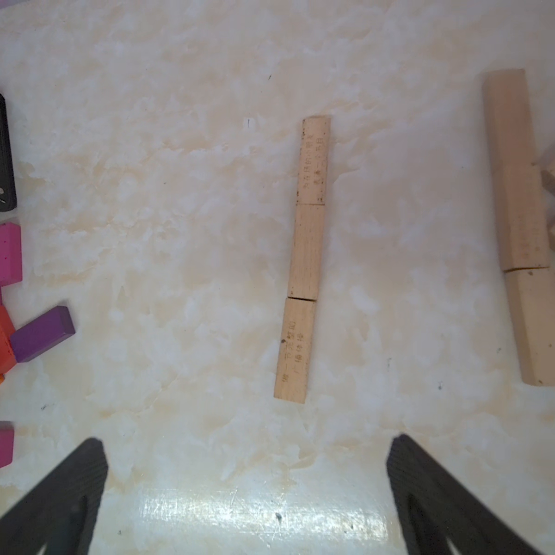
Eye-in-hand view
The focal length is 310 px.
[request] From the camera's perspective, if the gripper moves sideways to knock the plain wood block near [533, 287] aside, is the gripper side closest to the plain wood block near [533, 287] its left or right? Answer in JSON.
[reply] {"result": "right"}
[request] Does the plain wood block near [533, 287] come before or after the image centre in a left-to-right scan? Answer in JSON.
[reply] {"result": "after"}
